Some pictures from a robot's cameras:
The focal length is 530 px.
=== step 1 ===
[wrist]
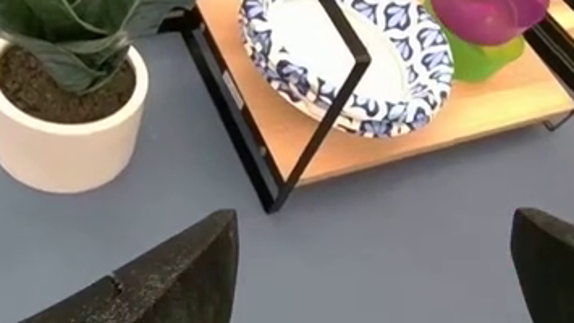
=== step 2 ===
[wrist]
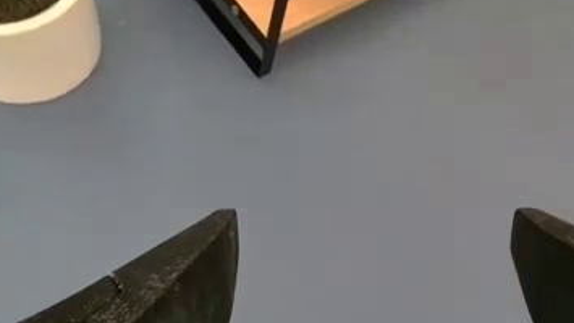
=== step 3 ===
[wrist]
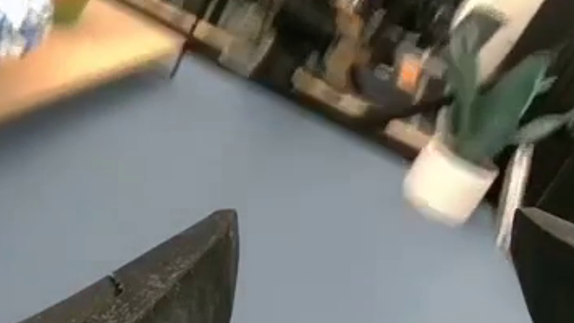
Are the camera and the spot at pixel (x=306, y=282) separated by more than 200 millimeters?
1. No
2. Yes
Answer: 2
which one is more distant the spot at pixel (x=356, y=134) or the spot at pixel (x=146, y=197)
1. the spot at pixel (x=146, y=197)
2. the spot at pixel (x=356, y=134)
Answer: 2
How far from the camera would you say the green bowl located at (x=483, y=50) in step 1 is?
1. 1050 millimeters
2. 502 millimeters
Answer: 2
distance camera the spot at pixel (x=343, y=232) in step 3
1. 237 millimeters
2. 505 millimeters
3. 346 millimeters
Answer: 2
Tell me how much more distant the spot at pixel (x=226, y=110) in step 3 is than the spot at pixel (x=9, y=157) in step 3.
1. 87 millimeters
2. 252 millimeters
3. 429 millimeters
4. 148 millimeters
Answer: 2
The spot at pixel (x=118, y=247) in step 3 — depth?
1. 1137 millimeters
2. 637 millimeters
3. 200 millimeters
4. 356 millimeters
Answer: 4
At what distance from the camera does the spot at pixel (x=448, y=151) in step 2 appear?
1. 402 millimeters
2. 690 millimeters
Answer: 1
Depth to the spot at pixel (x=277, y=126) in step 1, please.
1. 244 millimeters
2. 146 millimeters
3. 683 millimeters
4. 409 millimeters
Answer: 4
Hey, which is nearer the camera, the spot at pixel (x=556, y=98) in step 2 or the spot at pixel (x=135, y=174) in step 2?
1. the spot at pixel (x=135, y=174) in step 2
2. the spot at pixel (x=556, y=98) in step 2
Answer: 1
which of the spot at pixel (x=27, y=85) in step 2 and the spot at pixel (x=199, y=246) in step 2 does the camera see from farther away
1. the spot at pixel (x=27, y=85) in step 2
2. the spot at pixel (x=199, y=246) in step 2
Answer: 1
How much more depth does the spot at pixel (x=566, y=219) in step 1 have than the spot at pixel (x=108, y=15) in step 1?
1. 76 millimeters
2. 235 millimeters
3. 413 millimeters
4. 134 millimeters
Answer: 2
